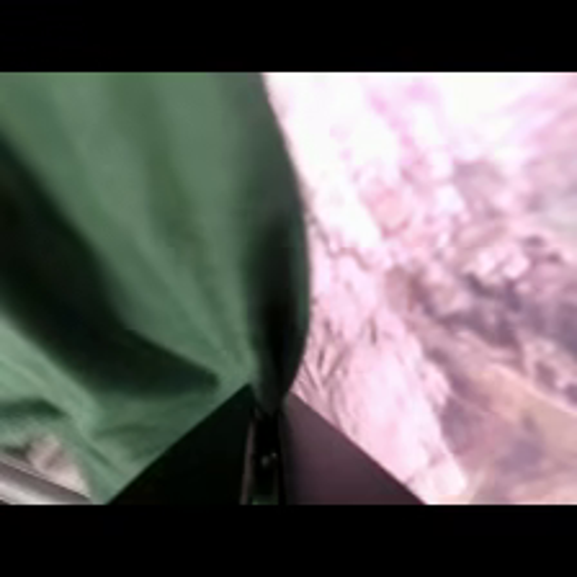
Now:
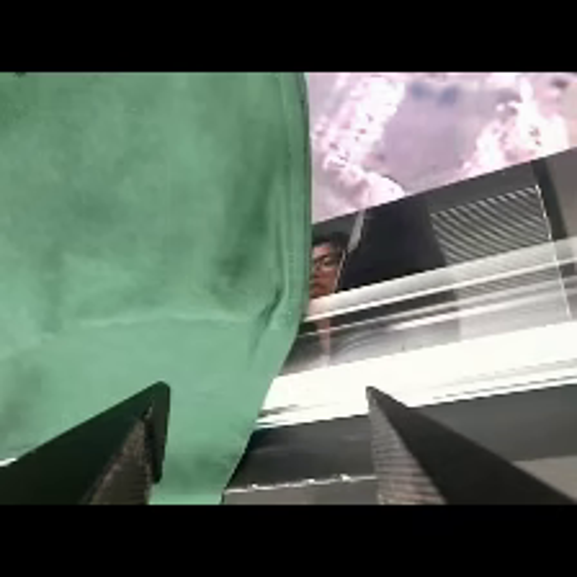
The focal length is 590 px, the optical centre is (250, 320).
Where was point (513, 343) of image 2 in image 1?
out of view
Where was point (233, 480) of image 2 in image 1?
out of view
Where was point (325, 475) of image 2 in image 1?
out of view
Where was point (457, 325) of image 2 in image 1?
out of view
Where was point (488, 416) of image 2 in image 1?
out of view
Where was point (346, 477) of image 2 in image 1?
out of view
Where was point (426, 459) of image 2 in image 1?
on the gripper
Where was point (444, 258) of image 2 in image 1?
out of view
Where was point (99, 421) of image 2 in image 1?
on the gripper
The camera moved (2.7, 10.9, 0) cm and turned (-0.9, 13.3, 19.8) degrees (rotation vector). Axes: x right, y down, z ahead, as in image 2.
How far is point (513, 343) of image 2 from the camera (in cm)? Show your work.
Match in image 1: out of view, so can't triangulate
Depth by eye ≈ 27.4 cm
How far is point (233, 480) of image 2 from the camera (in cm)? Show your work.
Match in image 1: out of view, so can't triangulate
Depth by eye ≈ 33.5 cm
